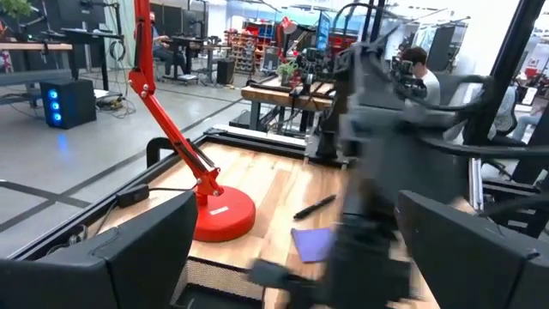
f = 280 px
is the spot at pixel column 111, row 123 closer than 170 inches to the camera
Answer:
Yes.
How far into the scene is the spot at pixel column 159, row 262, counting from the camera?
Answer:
3.1 inches.
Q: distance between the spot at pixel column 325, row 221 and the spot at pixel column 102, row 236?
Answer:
19.9 inches.
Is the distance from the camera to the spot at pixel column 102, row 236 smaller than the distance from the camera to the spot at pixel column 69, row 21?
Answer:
Yes.
